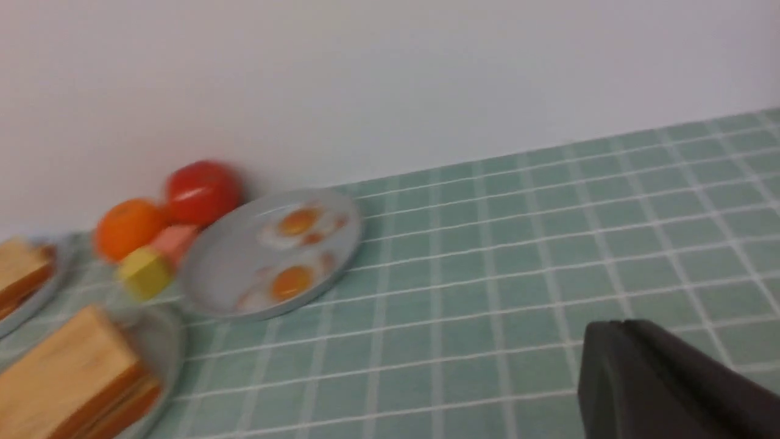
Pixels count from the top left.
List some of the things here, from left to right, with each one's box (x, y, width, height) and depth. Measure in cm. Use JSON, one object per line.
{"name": "gray plate", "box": [0, 235, 75, 103], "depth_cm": 64.3}
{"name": "orange fruit", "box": [93, 198, 75, 65], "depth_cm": 57.2}
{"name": "gray plate", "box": [112, 305, 74, 134], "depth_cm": 49.4}
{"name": "yellow block", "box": [116, 247, 56, 54], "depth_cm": 53.8}
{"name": "pink block", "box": [149, 225, 48, 44], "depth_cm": 56.3}
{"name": "gray plate", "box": [179, 189, 184, 130], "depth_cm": 57.1}
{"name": "fried egg", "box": [236, 252, 99, 60], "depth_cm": 51.8}
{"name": "fried egg", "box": [258, 202, 90, 47], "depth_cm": 58.4}

